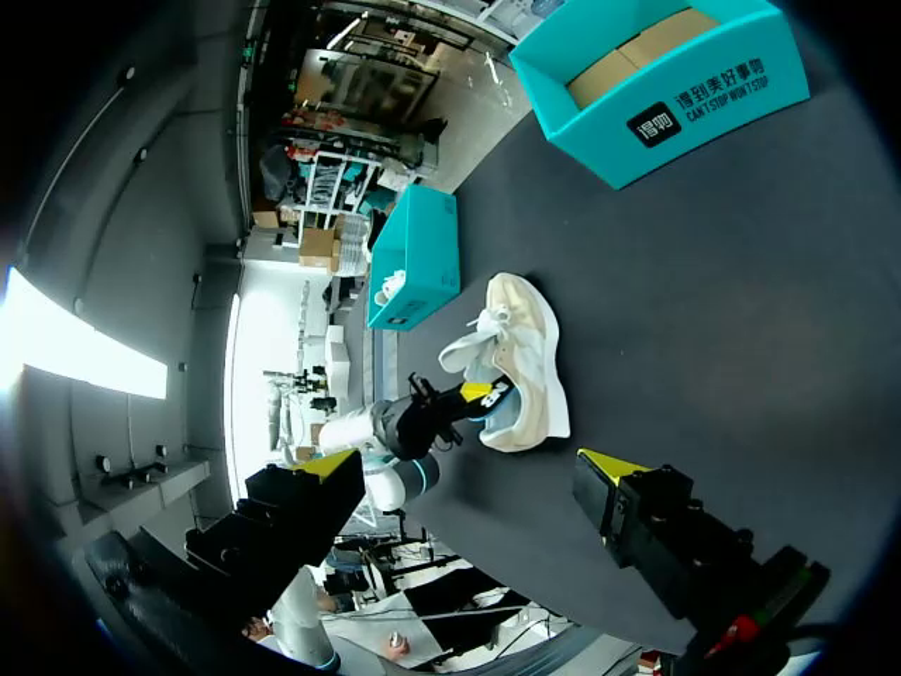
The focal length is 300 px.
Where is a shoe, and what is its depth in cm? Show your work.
Pixel: (514, 341)
Edges: (483, 311), (548, 436)
Apparent size = sqrt((548 - 483)^2 + (436 - 311)^2) = 141 px
True size: about 20.3 cm
Distance from the camera = focal length * true size / apparent size = 300 * 20.3 / 141 = 43.2 cm
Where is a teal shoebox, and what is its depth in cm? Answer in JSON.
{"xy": [417, 242], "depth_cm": 64.6}
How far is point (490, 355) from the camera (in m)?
0.393
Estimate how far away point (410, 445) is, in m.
0.393
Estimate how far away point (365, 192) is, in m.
3.389
